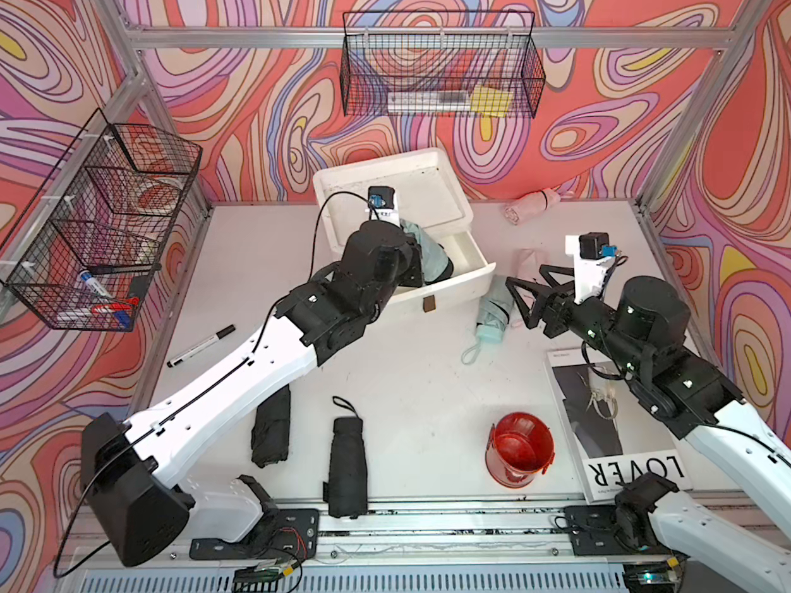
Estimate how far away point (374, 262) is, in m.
0.523
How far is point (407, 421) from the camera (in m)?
0.877
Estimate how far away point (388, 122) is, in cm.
109.4
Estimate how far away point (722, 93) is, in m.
0.976
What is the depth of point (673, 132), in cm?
109.8
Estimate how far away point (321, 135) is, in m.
1.117
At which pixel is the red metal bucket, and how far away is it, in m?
(521, 446), 0.824 m
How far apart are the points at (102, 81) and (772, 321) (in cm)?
130.5
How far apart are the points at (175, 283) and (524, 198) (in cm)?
89.6
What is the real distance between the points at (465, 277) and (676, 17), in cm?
66.6
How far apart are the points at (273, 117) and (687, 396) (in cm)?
95.8
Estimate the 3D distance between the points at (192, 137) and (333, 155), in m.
0.330
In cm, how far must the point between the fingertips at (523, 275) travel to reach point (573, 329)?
11.7
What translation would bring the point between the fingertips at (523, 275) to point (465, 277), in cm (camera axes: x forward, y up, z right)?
10.7, -1.1, -7.3
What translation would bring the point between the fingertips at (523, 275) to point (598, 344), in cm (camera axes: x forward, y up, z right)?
-10.1, -8.5, 7.2
